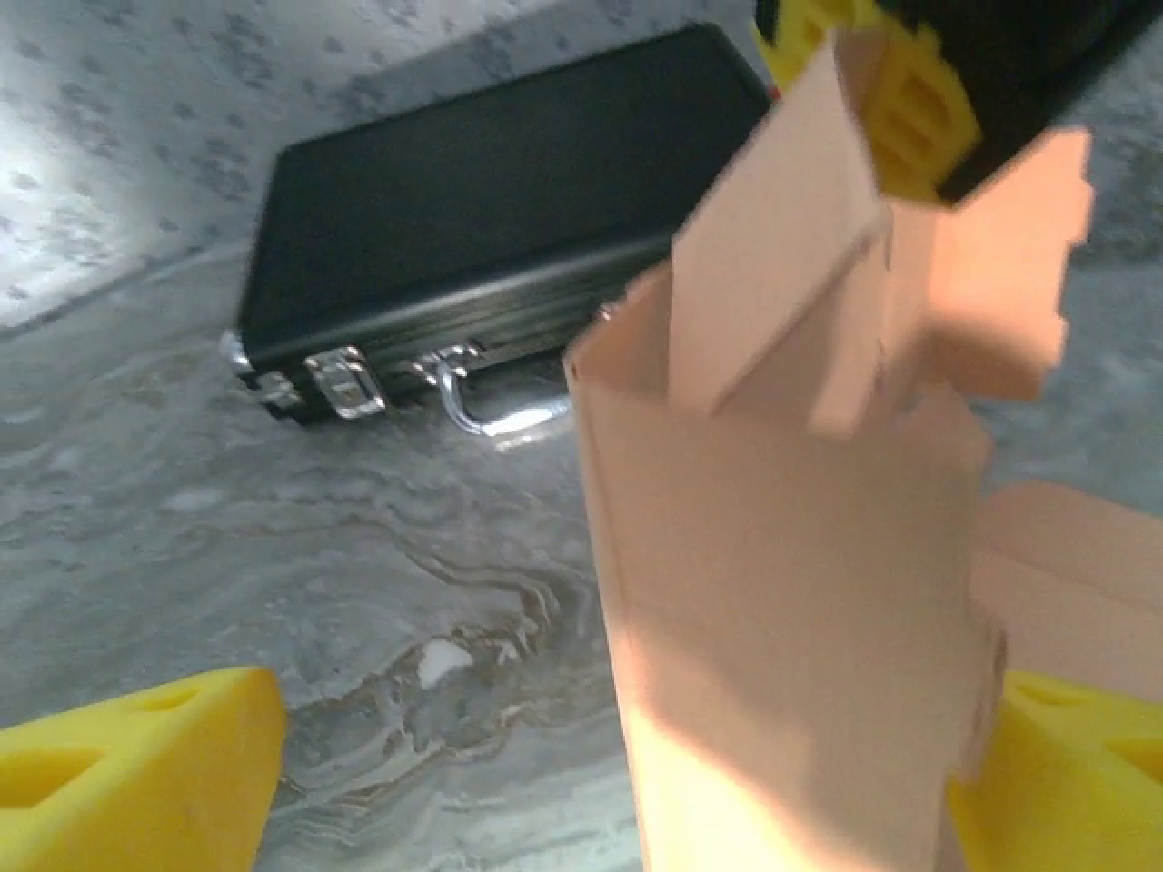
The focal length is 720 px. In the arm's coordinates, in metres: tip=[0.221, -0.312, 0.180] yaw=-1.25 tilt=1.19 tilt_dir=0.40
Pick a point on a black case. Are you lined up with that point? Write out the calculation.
Black case: pixel (442, 237)
Where the gripper would land if it went straight down: below the picture
Gap right in the picture ~ -0.095 m
Gap up in the picture ~ 0.273 m
Picture right, in the arm's axes = (cos(yaw), sin(yaw)) = (cos(-1.25), sin(-1.25)) = (0.315, -0.949)
Picture up, in the arm's axes = (-sin(yaw), cos(yaw)) = (0.949, 0.315)
Move = gap right * picture right + gap up * picture up = -0.095 * (0.315, -0.949) + 0.273 * (0.949, 0.315) = (0.229, 0.176) m
Target = tip + move = (0.221, -0.312) + (0.229, 0.176) = (0.450, -0.136) m
Length of the move = sqrt(0.229**2 + 0.176**2) = 0.289 m
Lined up (within 0.02 m)? 0.289 >= 0.02, so no
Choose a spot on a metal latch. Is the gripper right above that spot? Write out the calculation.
Metal latch: pixel (340, 371)
Where the gripper would land if it went straight down: below the picture
Gap right in the picture ~ -0.145 m
Gap up in the picture ~ 0.211 m
Picture right, in the arm's axes = (cos(yaw), sin(yaw)) = (cos(-1.25), sin(-1.25)) = (0.315, -0.949)
Picture up, in the arm's axes = (-sin(yaw), cos(yaw)) = (0.949, 0.315)
Move = gap right * picture right + gap up * picture up = -0.145 * (0.315, -0.949) + 0.211 * (0.949, 0.315) = (0.155, 0.204) m
Target = tip + move = (0.221, -0.312) + (0.155, 0.204) = (0.376, -0.108) m
Length of the move = sqrt(0.155**2 + 0.204**2) = 0.256 m
Lined up (within 0.02 m)? 0.256 >= 0.02, so no
